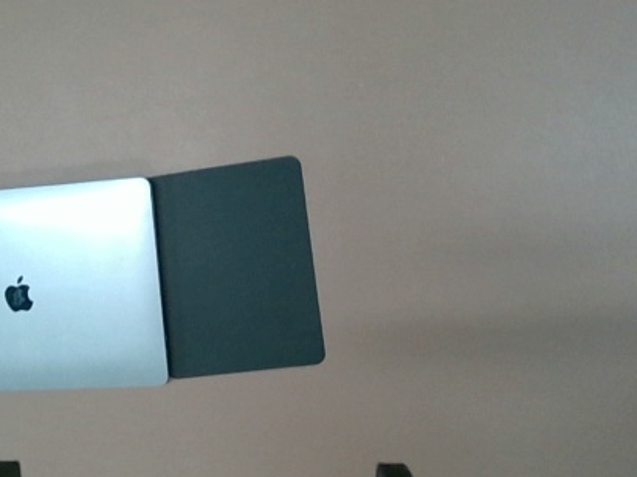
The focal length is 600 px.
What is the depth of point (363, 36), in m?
0.563
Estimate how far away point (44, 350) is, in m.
0.625
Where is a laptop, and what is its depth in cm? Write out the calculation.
Location: (19, 287)
Opposite edges: (12, 190), (30, 389)
Apparent span = √((30 − 12)² + (389 − 190)²) = 200 px
Physical span ≈ 20.9 cm
Depth = focal length × physical span ÷ apparent span = 600 × 20.9 ÷ 200 = 62.7 cm
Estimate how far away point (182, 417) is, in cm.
62.5
